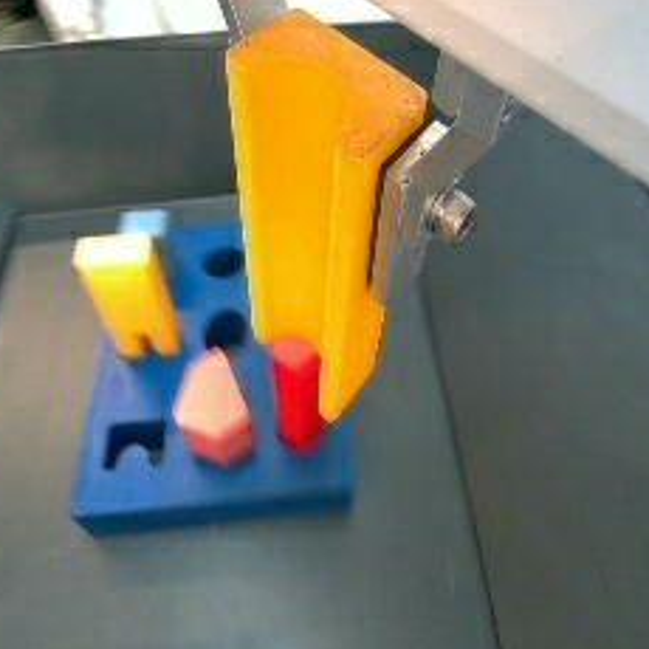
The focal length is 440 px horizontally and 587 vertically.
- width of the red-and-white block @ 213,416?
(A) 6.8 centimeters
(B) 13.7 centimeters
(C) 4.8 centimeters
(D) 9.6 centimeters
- (C) 4.8 centimeters
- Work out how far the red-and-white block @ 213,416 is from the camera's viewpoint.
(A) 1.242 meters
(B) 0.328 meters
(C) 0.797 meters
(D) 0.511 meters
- (B) 0.328 meters
